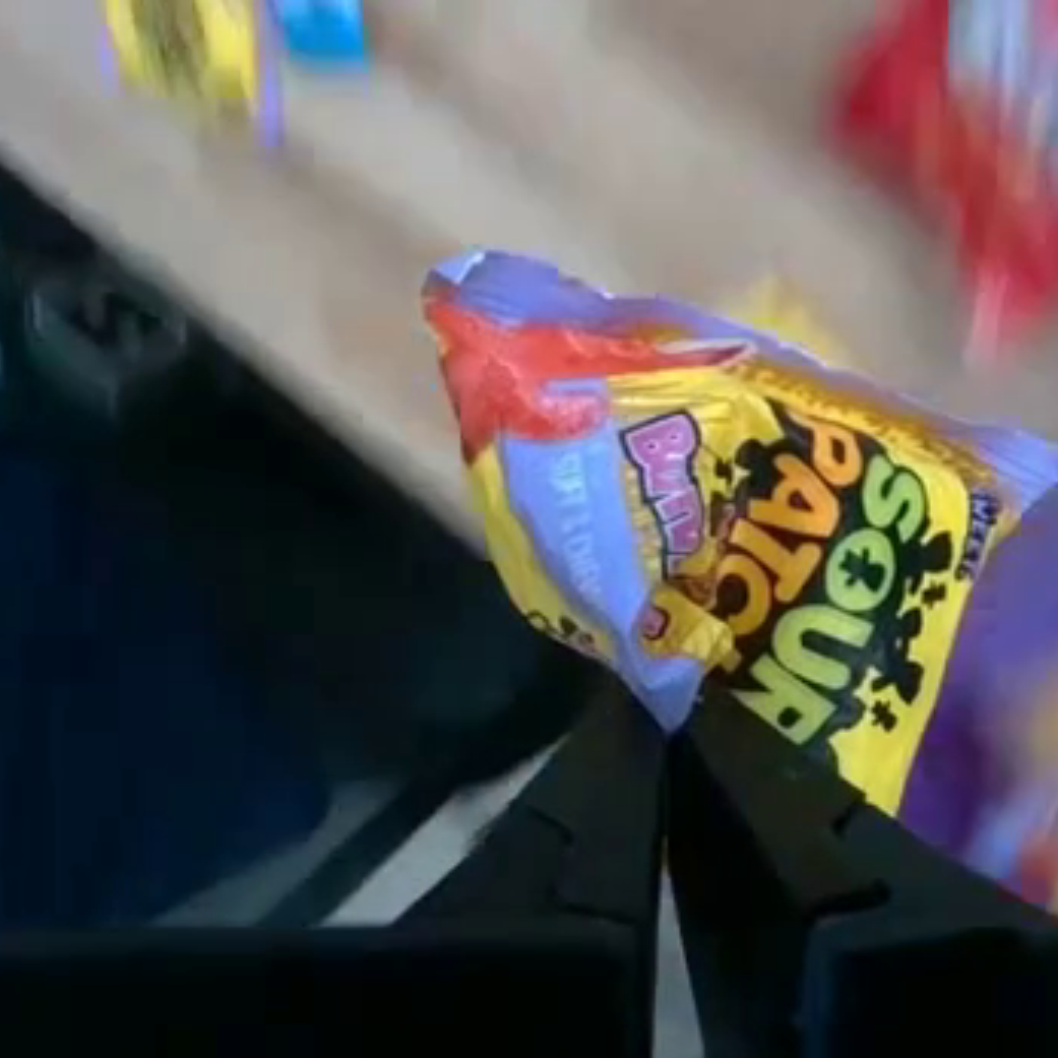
[request] If a flash went off at the camera, which object would its light reach first, the yellow candy packet @ (751,516) or the small red candy packet @ (1056,117)?
[reply] the yellow candy packet
[request] Bucketing x into two bins where bin 0 is the left half, which does the yellow candy packet @ (751,516) fall in, column 0 or column 1?
[reply] column 1
[request] If you read the image row by row starting at the top edge, which of the small red candy packet @ (1056,117) or the yellow candy packet @ (751,516) comes up first?
[reply] the small red candy packet
[request] Calling sorted(objects, key=lambda o: o.y) on pixel coordinates with y pointing down, which is first, the yellow candy packet @ (751,516) or the small red candy packet @ (1056,117)?
[reply] the small red candy packet
[request] Is it false that the small red candy packet @ (1056,117) sits left of the photo's centre?
[reply] yes
[request] If paper is unrolled rightward across the image from beyond both, which of the small red candy packet @ (1056,117) or the yellow candy packet @ (751,516) vanishes under it second?
[reply] the small red candy packet
